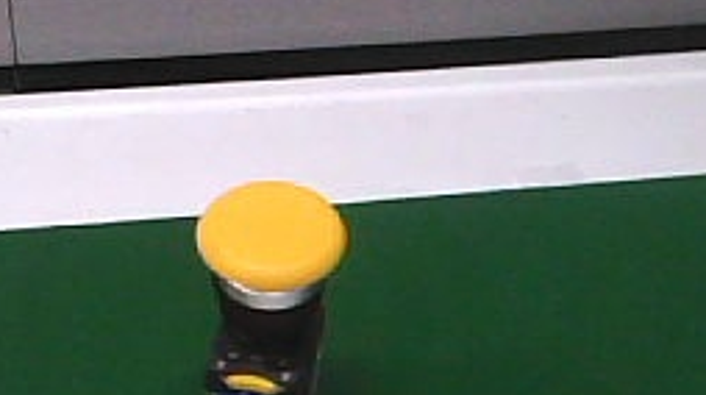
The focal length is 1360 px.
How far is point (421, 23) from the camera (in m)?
0.622
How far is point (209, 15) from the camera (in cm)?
60.1
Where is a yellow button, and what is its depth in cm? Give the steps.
Location: (271, 232)
Edges: (198, 236), (346, 236)
Size in the image = 346 - 198 = 148 px
Real size: about 3.6 cm
Depth = focal length * real size / size in the image = 1360 * 3.6 / 148 = 33.1 cm
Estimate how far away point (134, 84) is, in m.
0.616
